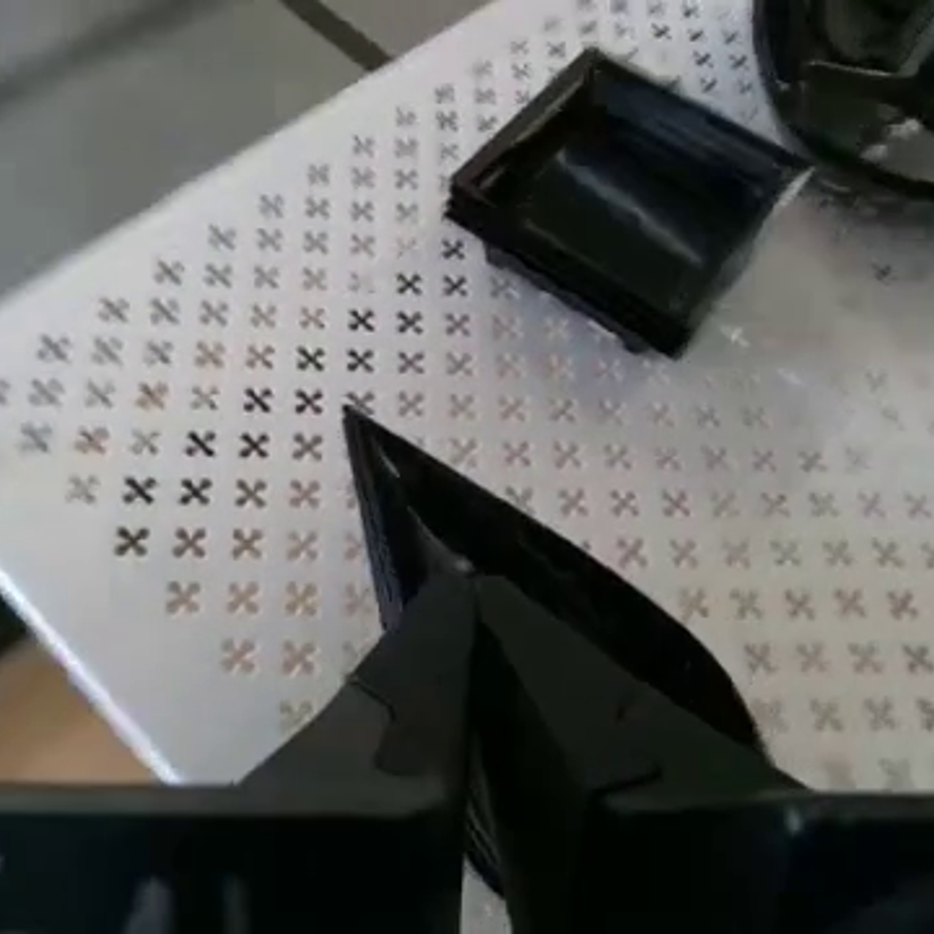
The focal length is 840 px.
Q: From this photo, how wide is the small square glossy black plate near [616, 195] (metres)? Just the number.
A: 0.068
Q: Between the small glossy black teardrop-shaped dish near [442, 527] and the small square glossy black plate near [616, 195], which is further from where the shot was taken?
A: small square glossy black plate
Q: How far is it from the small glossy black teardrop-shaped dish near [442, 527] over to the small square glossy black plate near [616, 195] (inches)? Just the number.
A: 4.3
